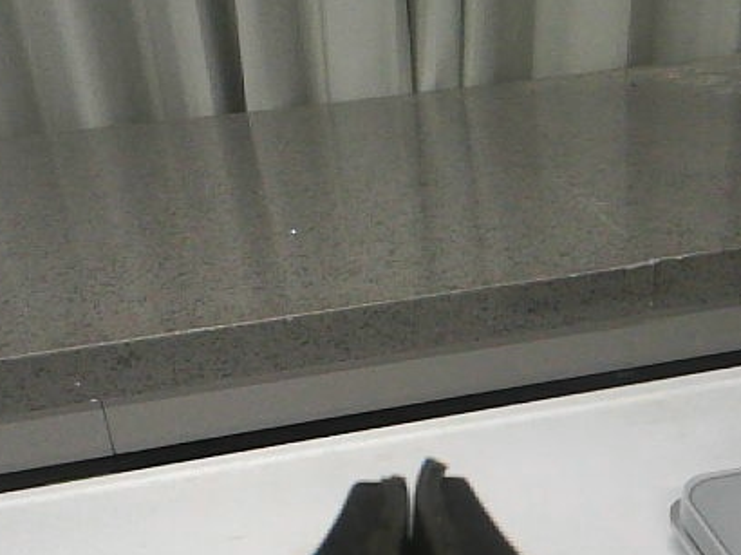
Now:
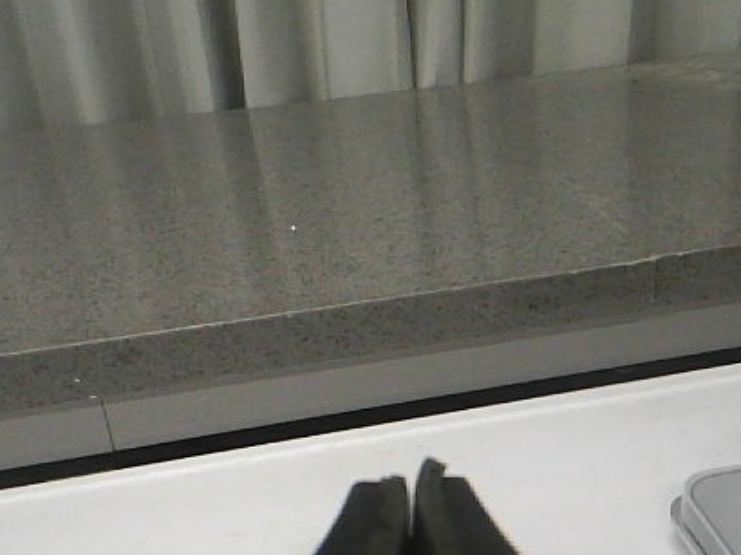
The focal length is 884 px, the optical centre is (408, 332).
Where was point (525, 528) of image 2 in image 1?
[524, 531]
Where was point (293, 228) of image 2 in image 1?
[293, 232]
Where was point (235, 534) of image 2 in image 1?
[236, 537]
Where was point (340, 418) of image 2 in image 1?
[341, 421]
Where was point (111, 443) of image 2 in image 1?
[111, 447]
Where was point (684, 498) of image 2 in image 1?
[683, 500]
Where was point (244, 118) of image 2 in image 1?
[245, 122]
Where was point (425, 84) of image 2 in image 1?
[425, 87]
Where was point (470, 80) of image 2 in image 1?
[470, 84]
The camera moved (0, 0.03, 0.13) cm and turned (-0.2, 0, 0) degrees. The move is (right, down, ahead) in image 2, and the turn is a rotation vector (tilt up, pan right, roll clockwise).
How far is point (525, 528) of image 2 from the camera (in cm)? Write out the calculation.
Match in image 1: (524, 531)
Lens distortion: small
Without the rotation = (524, 531) rotated by (0.2, 0, 0) degrees = (524, 528)
Disparity in x = 524 − 525 = -1 px, too small to triangulate
Depth ≈ 50.0 cm
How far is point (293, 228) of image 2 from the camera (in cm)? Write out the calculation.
Match in image 1: (293, 232)
Lens distortion: small
Without the rotation = (293, 232) rotated by (0.2, 0, 0) degrees = (293, 229)
Disparity in y = 229 − 228 = 1 px, too small to triangulate
Depth ≈ 70.2 cm
